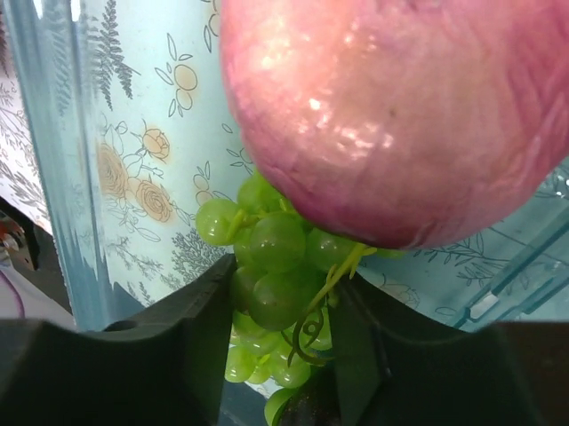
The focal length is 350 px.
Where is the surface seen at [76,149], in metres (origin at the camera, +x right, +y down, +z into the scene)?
(-0.133, -0.043, 0.221)

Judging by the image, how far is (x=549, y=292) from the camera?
0.395 feet

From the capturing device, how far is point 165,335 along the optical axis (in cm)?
6.3

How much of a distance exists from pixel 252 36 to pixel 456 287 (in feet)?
0.396

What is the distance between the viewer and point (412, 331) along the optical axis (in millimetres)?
70

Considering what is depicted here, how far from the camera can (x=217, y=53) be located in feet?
0.456

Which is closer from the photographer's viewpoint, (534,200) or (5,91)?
(534,200)

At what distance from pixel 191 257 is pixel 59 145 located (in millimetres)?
117

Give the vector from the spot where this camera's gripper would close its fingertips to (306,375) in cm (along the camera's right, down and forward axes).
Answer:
(1.1, 5.3, 0.8)

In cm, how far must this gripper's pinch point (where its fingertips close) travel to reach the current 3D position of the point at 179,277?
11.0

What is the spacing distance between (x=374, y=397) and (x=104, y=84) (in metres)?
0.189

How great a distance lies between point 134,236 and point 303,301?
0.164 meters

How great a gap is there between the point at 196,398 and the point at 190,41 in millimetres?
132

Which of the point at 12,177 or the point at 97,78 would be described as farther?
the point at 12,177

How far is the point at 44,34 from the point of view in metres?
0.183

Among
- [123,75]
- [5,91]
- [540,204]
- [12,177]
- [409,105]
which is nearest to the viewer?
[409,105]

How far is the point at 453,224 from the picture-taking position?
6.3 cm

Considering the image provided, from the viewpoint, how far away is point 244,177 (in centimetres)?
16.3

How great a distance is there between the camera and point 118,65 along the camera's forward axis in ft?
0.551

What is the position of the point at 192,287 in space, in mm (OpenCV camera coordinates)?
(-27, 21, 103)

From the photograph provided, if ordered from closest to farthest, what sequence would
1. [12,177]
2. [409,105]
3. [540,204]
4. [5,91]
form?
[409,105] → [540,204] → [5,91] → [12,177]

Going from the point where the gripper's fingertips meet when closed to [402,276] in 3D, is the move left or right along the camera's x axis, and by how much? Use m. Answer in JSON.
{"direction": "right", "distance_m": 0.051}

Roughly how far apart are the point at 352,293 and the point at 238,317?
0.157ft

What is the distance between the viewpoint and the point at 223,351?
110 millimetres

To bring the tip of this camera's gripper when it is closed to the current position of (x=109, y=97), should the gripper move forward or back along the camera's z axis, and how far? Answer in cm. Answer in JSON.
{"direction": "forward", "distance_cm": 3.3}

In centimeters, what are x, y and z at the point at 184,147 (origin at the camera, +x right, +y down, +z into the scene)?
(-5.0, -3.4, 17.3)

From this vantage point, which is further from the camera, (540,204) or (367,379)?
(540,204)
